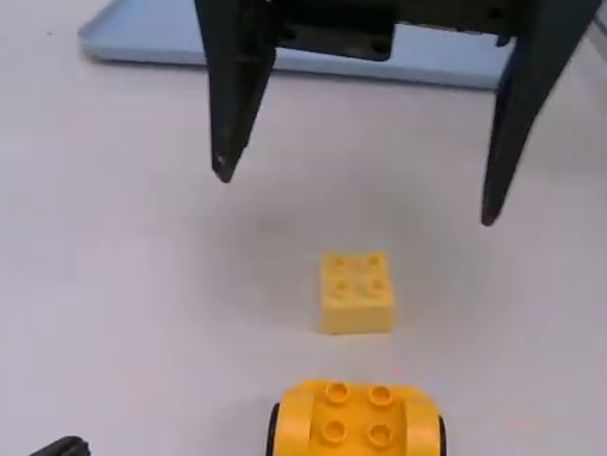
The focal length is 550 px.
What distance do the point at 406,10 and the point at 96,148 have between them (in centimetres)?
23.4

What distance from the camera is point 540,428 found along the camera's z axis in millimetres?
210

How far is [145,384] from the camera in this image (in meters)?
0.230

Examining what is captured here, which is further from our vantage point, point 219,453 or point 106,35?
point 106,35

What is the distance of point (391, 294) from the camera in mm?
244

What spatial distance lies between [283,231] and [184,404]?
0.116 metres

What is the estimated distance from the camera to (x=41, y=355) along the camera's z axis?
0.241m

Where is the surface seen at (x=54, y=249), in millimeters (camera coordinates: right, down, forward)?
(-127, 12, 294)

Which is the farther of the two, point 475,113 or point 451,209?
point 475,113

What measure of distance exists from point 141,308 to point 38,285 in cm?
5.4

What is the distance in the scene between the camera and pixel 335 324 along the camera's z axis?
24.6 cm

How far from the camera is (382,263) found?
0.855ft

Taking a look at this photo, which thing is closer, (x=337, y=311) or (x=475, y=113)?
(x=337, y=311)

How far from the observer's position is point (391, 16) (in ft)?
0.724

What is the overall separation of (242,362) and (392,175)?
16.9 centimetres

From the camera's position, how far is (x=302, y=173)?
1.154 feet

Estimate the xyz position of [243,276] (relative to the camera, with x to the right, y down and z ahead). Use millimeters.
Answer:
(-29, 25, 279)

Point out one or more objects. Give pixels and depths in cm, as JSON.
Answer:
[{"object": "loose block", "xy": [359, 294], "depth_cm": 24.5}]
